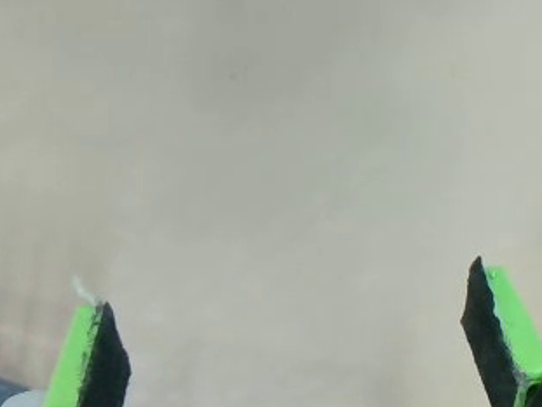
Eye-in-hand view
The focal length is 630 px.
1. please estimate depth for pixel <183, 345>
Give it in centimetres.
28.5 centimetres
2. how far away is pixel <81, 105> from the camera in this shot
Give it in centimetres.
27.7 centimetres
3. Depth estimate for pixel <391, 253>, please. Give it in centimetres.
27.9 centimetres
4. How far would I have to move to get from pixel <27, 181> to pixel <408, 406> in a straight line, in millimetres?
207 millimetres
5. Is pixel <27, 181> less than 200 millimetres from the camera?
No
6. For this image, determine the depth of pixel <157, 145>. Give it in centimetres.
27.8 centimetres
